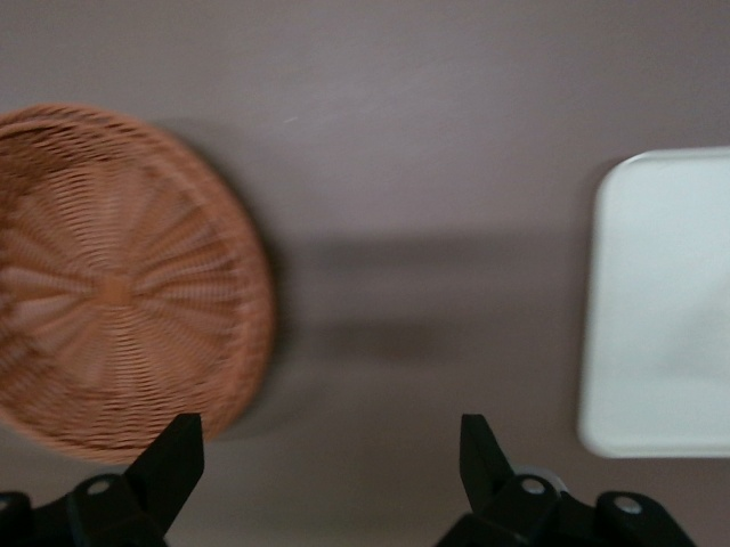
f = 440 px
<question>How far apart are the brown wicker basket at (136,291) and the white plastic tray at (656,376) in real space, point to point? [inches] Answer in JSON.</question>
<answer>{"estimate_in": 18.0}</answer>
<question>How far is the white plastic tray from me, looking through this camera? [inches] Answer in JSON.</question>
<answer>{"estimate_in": 15.0}</answer>
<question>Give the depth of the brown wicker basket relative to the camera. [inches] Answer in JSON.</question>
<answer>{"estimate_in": 15.1}</answer>
